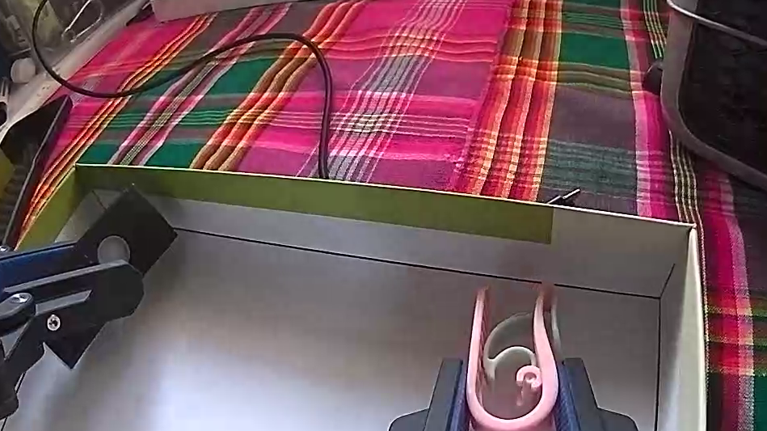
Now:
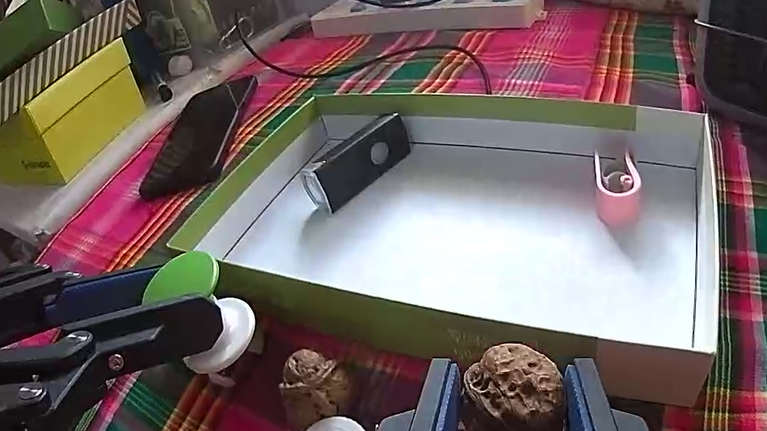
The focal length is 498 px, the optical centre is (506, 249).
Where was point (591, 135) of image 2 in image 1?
[475, 246]
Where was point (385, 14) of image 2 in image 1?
out of view
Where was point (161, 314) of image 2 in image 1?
moved
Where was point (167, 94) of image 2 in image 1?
[1, 115]
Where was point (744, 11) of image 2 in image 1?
out of view
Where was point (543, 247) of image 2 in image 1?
out of view
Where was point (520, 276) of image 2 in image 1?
out of view
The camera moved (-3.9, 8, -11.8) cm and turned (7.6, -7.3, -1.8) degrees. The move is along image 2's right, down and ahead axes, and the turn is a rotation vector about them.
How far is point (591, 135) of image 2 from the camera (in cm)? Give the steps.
Same point in image 1: (475, 246)
Lens distortion: small
With the camera's turn undone = (475, 246) rotated by (-7.6, 7.3, 1.8) degrees = (538, 313)
Disparity in y = 313 - 135 = 178 px
Pixels from centre = 313 - 249 = 64 px
Depth = (focal length * move down - pixels from centre * move ahead) / disparity = (498 * 8 - 64 * (-11.8)) / 178 = (3984 - (-755.2)) / 178 = 4739.2 / 178 = 26.6 cm
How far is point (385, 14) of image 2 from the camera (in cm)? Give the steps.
Same point in image 1: out of view, so can't triangulate
Estimated depth ~ 46.9 cm
